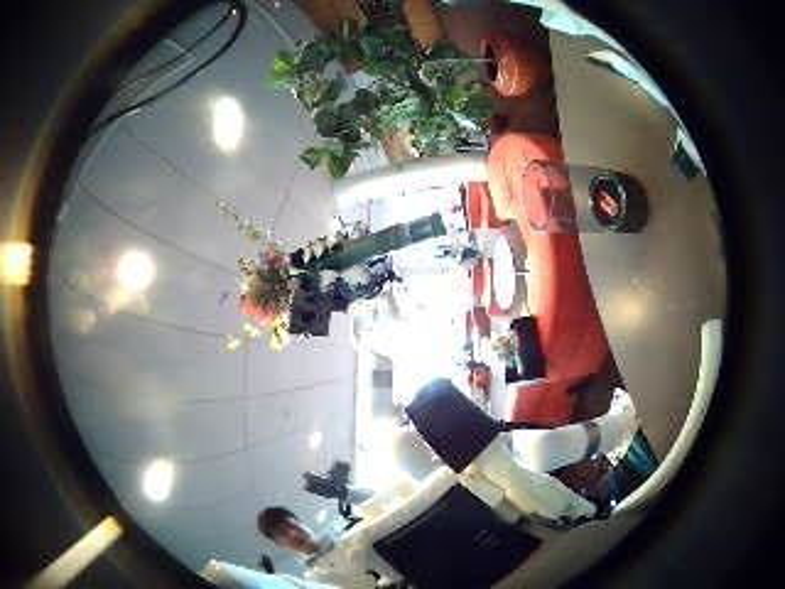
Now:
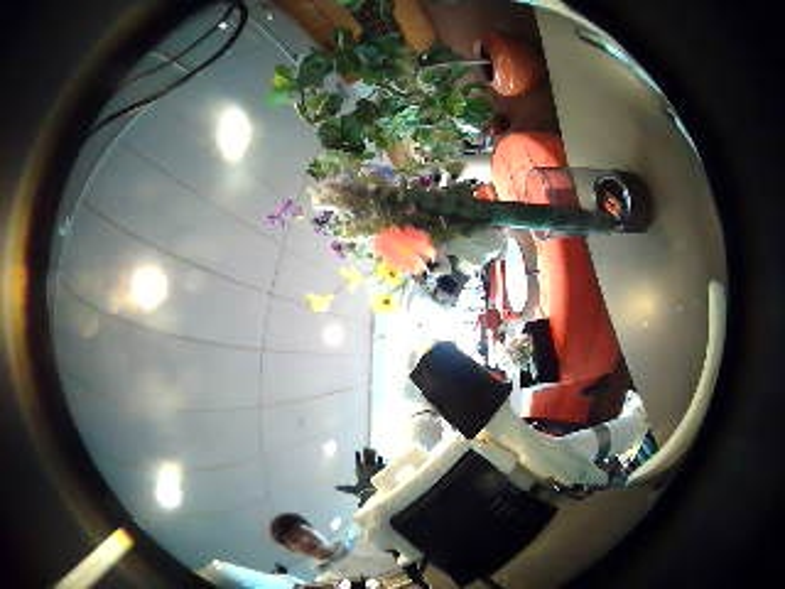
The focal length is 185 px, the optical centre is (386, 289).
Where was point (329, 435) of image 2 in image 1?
[315, 428]
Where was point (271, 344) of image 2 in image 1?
[256, 335]
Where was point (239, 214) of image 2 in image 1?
[228, 201]
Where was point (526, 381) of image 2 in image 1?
[511, 375]
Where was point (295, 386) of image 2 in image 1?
[281, 378]
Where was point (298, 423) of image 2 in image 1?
[283, 415]
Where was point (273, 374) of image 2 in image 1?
[259, 365]
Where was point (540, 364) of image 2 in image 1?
[526, 360]
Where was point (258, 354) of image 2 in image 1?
[244, 344]
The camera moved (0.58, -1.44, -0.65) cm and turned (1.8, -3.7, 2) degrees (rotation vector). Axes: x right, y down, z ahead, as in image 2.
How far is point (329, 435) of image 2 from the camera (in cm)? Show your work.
Match in image 1: (315, 428)
Lens distortion: too large to triangulate
Depth by eye ≈ 214.1 cm
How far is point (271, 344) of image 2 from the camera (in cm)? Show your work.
Match in image 1: (256, 335)
Lens distortion: too large to triangulate
Depth by eye ≈ 170.4 cm
